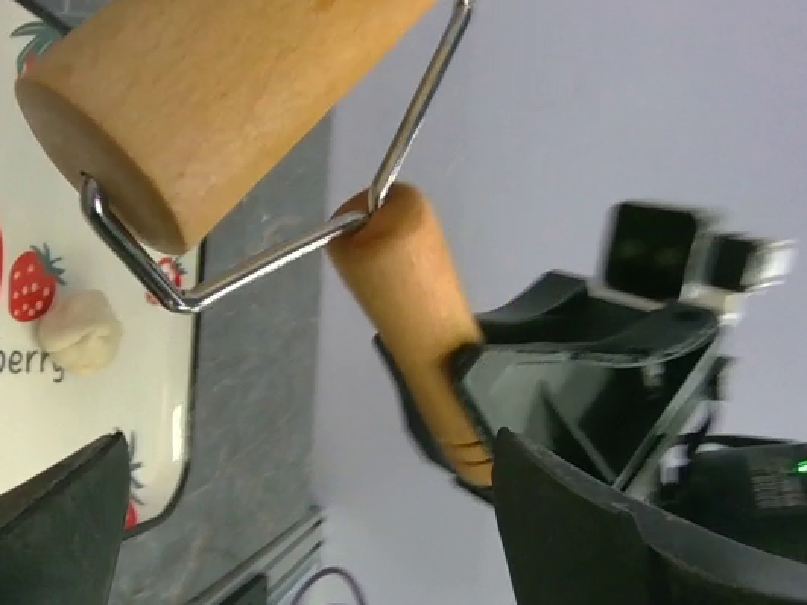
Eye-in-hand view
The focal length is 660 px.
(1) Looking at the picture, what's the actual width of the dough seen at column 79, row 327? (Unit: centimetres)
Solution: 3.9 centimetres
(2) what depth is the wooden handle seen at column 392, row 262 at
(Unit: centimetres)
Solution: The wooden handle seen at column 392, row 262 sits about 17.1 centimetres away.
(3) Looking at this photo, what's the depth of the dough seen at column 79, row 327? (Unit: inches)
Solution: The camera is 12.5 inches from the dough seen at column 79, row 327.
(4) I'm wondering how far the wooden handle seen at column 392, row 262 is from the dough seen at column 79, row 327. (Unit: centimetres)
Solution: 20.0 centimetres
